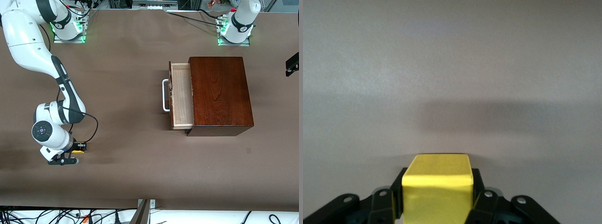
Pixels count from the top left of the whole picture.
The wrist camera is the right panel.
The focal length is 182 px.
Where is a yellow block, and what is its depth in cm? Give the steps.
Location: (437, 186)
Edges: (402, 188), (472, 188)
Span in the image = 472 - 402 = 70 px
Actual span ≈ 4.8 cm
Depth = focal length · actual span / span in the image = 182 · 4.8 / 70 = 12.5 cm
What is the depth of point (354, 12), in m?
0.155
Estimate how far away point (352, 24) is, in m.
0.156
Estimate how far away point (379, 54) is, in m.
0.159
